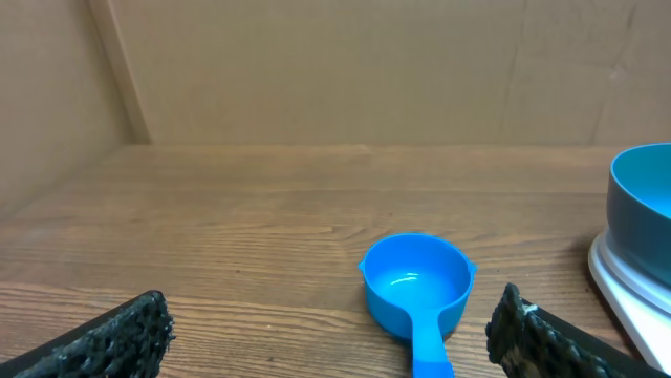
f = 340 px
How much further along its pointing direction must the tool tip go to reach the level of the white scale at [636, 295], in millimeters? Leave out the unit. 132
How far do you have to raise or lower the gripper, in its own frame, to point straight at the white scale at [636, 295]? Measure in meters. 0.119 down
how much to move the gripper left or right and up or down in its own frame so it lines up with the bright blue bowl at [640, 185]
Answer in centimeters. 28.4 right and 6.3 down
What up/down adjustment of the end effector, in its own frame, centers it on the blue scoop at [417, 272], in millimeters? 135 down
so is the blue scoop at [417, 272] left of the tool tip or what No.
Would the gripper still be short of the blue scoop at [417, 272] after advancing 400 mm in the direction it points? No.
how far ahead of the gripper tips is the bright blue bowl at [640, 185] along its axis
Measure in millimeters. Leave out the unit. 215
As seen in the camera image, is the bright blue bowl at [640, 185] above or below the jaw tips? Above.
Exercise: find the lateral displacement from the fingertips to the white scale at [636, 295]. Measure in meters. 0.237 right
